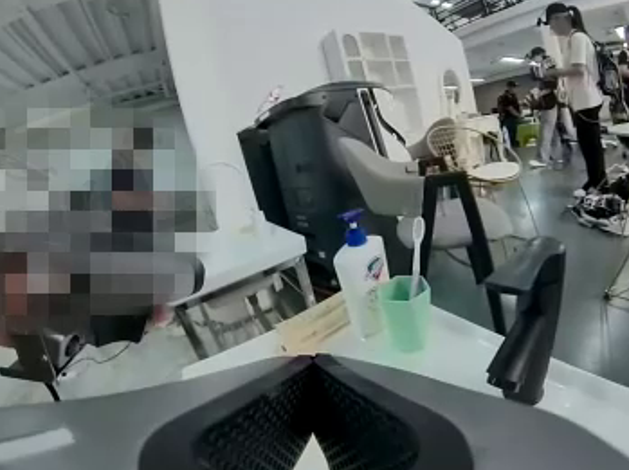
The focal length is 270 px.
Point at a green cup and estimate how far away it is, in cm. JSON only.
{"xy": [408, 316], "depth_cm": 33.6}
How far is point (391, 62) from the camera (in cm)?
253.5
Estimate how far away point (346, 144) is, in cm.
91.0
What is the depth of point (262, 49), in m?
2.086
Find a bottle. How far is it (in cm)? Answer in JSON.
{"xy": [359, 263], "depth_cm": 38.7}
